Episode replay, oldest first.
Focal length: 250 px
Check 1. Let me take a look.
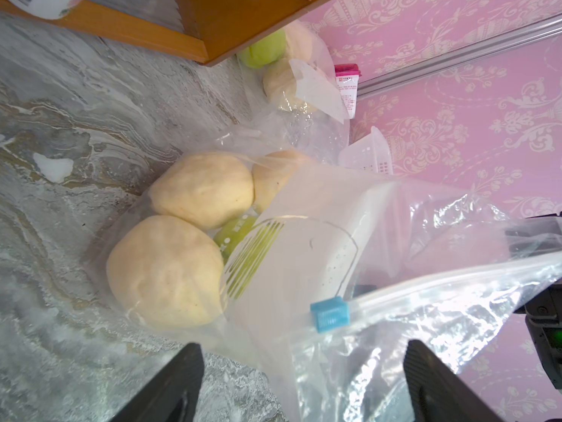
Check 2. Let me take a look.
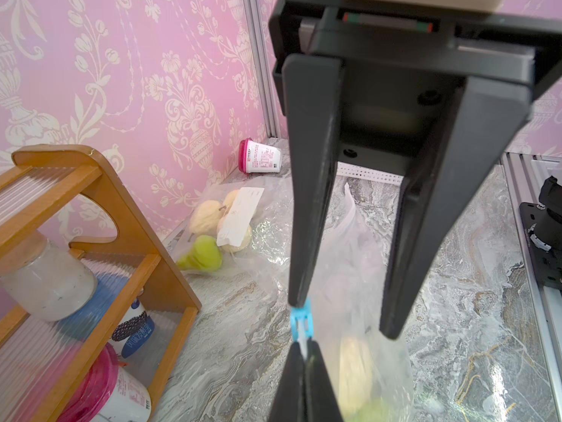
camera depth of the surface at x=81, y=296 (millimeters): 330
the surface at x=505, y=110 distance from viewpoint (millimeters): 69
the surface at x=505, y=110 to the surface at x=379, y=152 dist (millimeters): 56
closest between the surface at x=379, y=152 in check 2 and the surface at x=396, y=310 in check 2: surface at x=396, y=310 in check 2
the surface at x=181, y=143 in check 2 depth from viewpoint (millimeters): 640
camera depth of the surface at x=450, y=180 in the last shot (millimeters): 74
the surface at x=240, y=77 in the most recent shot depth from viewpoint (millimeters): 780
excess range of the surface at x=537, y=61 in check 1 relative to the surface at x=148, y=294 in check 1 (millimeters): 410
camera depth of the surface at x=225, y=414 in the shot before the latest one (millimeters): 287
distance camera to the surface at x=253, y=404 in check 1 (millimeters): 322
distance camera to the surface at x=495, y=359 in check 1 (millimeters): 656
